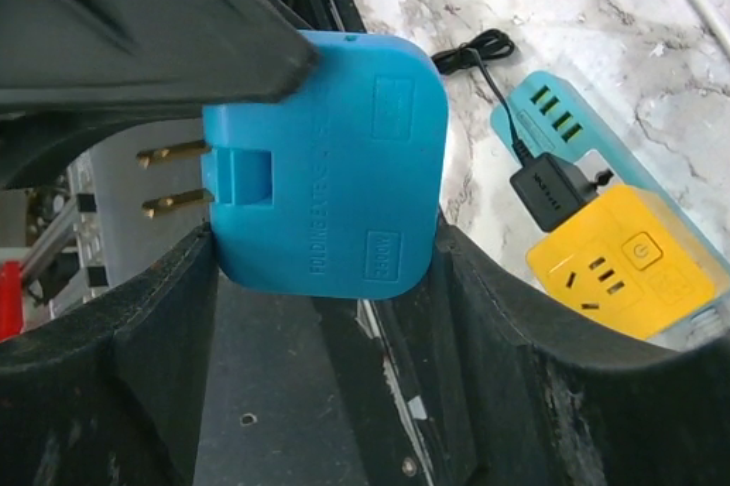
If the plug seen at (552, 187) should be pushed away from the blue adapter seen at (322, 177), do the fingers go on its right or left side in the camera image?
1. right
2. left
2
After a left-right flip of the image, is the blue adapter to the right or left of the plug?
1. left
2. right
2
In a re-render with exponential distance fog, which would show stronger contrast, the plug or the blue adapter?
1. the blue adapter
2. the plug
1
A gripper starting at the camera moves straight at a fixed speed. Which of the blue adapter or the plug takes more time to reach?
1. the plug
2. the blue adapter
1
